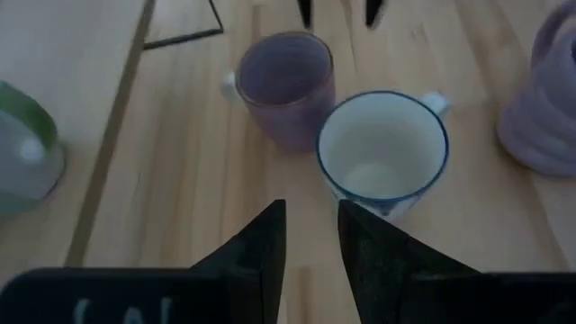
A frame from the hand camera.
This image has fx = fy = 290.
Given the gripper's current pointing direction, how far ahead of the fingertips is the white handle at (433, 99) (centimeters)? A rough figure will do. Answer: 12 centimeters
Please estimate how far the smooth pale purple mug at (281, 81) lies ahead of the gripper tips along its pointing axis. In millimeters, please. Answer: 209 millimeters
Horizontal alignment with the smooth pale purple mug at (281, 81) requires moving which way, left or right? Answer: Left
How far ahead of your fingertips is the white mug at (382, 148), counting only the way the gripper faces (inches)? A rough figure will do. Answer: 6 inches
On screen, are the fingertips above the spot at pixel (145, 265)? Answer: Yes
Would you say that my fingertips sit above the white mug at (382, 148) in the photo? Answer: No
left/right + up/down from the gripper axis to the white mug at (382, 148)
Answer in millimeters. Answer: 73 millimeters right; 21 millimeters down
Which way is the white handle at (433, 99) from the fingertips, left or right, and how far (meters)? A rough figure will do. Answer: 0.09 meters right
